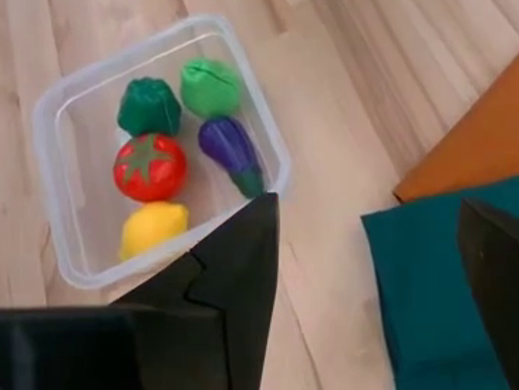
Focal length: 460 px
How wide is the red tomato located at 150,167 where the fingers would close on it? Roughly 0.05 m.
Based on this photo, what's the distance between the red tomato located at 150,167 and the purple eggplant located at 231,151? Roughly 0.06 m.
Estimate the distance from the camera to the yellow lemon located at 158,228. Roughly 0.33 m.
